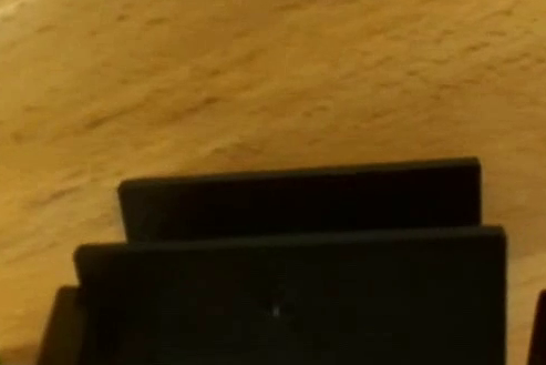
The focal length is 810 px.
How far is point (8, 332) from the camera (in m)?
0.202
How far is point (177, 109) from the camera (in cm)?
17.4
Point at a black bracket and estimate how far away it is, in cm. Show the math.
Location: (311, 279)
Opposite edges: (58, 295), (504, 295)
Size in the image = 504 - 58 = 446 px
Real size ≈ 8.2 cm
Depth = focal length * real size / size in the image = 810 * 8.2 / 446 = 14.9 cm
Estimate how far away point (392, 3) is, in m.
0.161
